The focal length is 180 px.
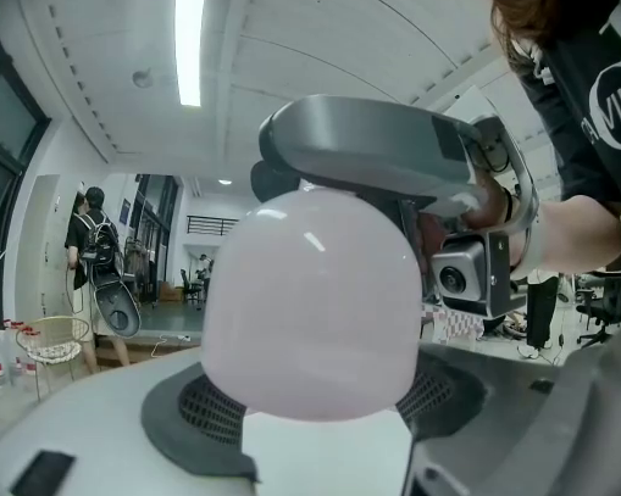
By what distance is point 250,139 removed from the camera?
7.437 feet

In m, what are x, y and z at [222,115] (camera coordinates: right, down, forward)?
(-0.960, -1.438, 1.646)

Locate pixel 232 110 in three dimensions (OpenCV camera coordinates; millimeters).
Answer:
(-911, -1588, 1756)

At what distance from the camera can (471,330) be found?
60.27 inches

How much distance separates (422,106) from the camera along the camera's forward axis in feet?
4.92

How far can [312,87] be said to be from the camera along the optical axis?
152.6 cm

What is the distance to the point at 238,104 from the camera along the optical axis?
5.535 feet

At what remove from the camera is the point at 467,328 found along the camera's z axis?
4.914 feet

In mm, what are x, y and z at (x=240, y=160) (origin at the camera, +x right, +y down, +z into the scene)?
(-1120, -1408, 2709)

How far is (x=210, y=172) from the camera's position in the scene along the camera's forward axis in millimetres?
2675

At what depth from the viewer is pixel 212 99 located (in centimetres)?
155.4

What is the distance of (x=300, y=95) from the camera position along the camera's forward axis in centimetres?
163.0
